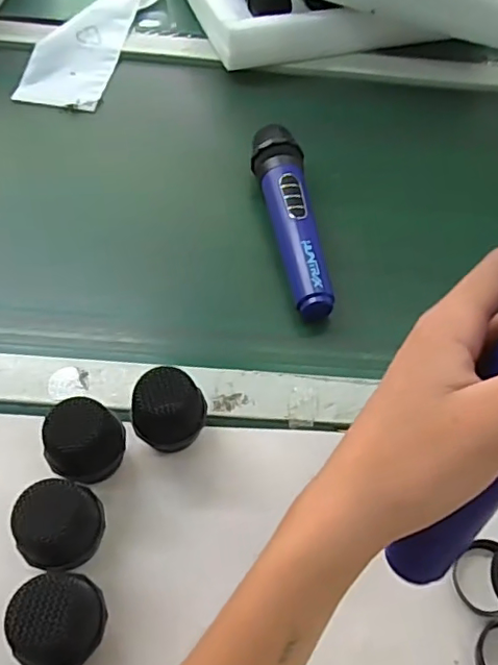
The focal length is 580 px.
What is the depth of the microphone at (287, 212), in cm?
50.8
